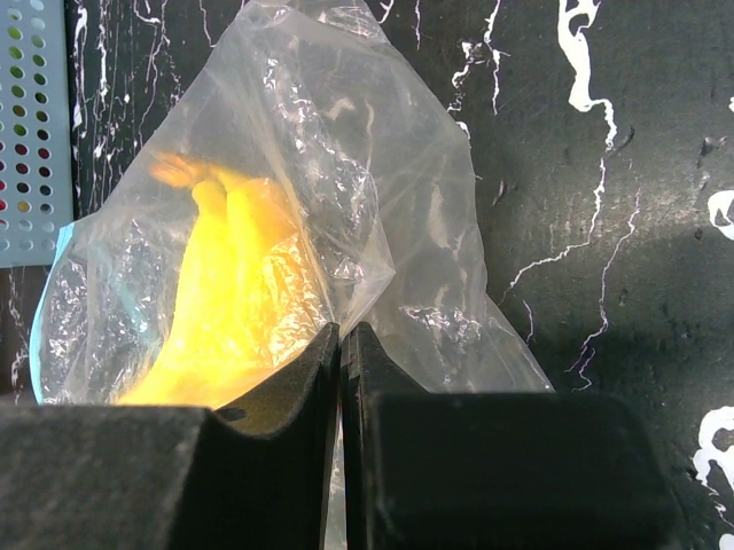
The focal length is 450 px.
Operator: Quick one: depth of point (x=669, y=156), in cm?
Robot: about 14.6 centimetres
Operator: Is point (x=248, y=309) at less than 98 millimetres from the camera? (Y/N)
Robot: N
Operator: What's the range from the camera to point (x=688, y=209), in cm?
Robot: about 14.3 centimetres
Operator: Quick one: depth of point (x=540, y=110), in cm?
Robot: about 16.8 centimetres
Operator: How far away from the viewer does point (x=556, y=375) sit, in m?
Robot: about 0.168 metres
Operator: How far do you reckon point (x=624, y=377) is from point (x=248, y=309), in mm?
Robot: about 137 millimetres
